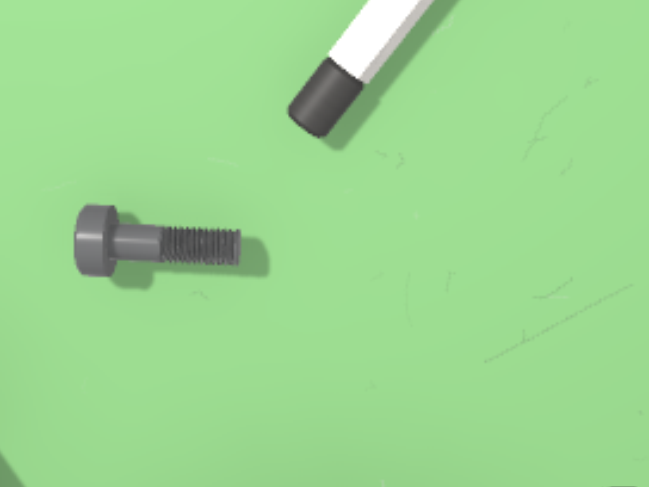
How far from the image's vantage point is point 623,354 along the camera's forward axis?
210 millimetres

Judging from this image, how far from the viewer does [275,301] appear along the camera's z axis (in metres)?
0.209

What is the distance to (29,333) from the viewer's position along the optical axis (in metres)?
0.213

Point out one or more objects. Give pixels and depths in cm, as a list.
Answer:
- bolt (146,242): 19.5 cm

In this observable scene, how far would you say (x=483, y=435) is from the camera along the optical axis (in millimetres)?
216

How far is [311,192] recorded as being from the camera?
0.203 m

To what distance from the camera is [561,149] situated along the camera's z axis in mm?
199
